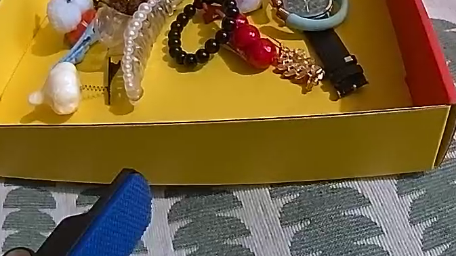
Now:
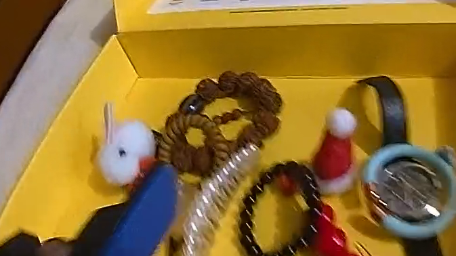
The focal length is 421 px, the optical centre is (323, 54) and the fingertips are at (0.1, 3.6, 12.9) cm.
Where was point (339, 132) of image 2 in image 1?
out of view
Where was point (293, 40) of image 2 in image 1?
out of view
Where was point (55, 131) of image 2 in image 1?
[2, 6]
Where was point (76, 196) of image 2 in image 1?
[21, 63]
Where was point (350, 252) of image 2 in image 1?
[264, 39]
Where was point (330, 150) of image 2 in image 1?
out of view
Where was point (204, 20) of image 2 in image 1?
out of view
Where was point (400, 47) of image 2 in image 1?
out of view
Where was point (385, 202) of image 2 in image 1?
[289, 7]
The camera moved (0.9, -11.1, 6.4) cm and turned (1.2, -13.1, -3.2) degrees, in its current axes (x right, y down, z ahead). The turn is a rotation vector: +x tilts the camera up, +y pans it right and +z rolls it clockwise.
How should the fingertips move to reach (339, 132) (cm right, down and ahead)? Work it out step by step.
Same point in image 1: out of view, so can't triangulate
Depth: about 21.3 cm
Right of the camera = (x - centre x) * depth / focal length = (339 - 323) * 21.3 / 421 = 0.8 cm
Down from the camera = (y - centre y) * depth / focal length = (132 - 54) * 21.3 / 421 = 3.9 cm
From the fingertips = (right, down, depth) - fingertips = (0.8, 3.9, 21.3) - (0.1, 3.6, 12.9) = (0.7, 0.3, 8.4) cm
Is that point where the fingertips would close? no
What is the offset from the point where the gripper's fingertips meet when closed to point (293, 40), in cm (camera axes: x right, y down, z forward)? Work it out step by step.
Same point in image 1: out of view, so can't triangulate
Depth: about 32.6 cm
Right of the camera = (x - centre x) * depth / focal length = (293 - 323) * 32.6 / 421 = -2.3 cm
Down from the camera = (y - centre y) * depth / focal length = (40 - 54) * 32.6 / 421 = -1.1 cm
From the fingertips = (right, down, depth) - fingertips = (-2.3, -1.1, 32.6) - (0.1, 3.6, 12.9) = (-2.4, -4.7, 19.7) cm
Is that point where the fingertips would close? no
